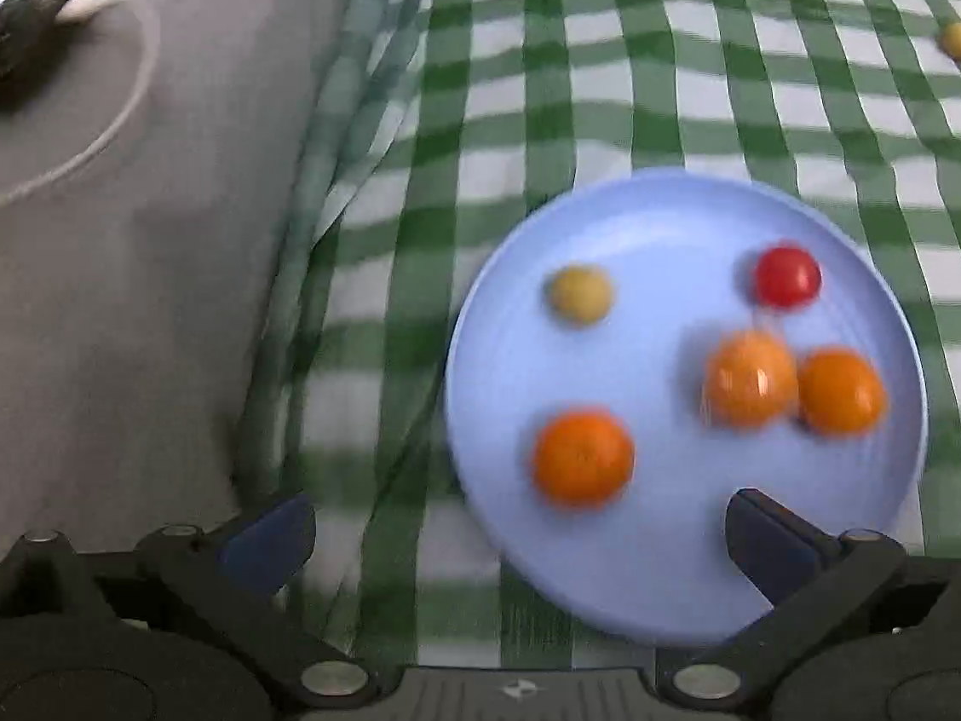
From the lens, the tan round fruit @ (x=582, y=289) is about 26 centimetres away.
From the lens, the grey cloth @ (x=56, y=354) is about 15 centimetres away.
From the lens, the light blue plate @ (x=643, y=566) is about 23 centimetres away.
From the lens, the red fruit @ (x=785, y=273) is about 25 centimetres away.
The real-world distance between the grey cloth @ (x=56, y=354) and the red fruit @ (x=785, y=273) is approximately 27 centimetres.
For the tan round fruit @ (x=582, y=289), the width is 3 centimetres.
